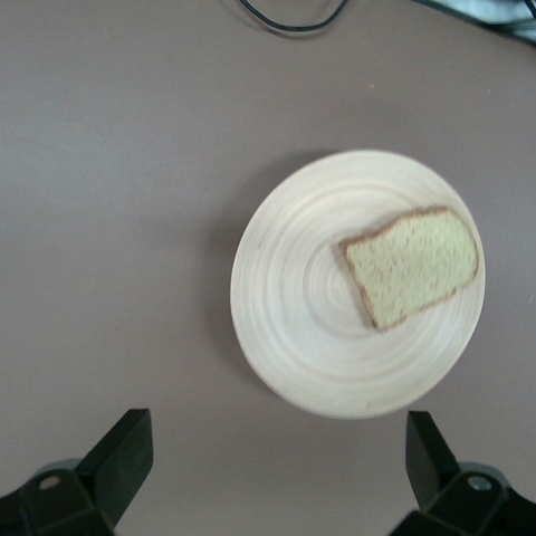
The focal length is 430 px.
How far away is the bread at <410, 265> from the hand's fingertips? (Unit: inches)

The fingertips are 14.4 in from the bread at <410, 265>.

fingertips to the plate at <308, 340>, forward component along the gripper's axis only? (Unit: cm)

About 33.8 cm.

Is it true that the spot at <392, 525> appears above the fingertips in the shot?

No.

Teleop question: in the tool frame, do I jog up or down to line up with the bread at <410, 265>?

For pointing at the bread at <410, 265>, the required vertical shift in the gripper's own frame is up.

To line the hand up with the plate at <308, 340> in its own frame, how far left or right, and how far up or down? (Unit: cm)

Aligning the claw with the plate at <308, 340> in the gripper's own frame takes 1.3 cm to the right and 4.6 cm down.

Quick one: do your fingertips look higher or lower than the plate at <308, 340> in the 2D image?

In the 2D image, the fingertips appear lower than the plate at <308, 340>.

